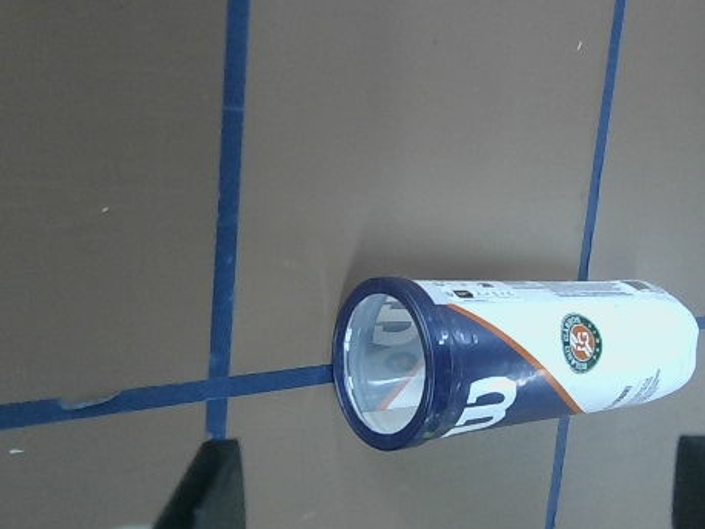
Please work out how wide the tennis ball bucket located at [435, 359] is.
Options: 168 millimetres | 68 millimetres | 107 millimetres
68 millimetres
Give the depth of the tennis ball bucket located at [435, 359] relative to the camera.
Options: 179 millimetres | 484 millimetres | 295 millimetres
295 millimetres
